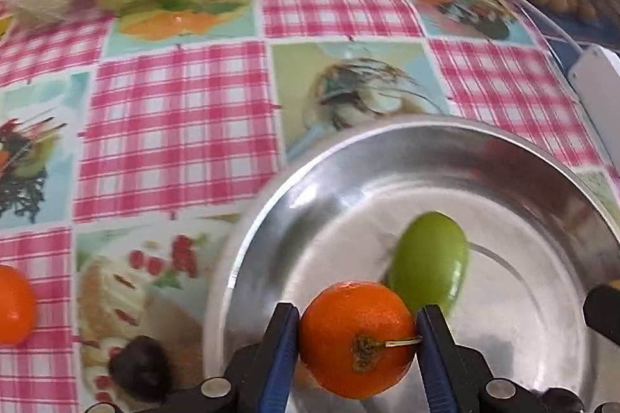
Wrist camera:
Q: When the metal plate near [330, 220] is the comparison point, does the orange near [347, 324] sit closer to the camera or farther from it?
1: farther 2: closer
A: 2
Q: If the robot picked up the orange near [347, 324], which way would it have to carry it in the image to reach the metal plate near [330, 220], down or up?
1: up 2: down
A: 1
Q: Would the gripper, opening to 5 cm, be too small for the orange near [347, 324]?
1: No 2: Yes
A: 1
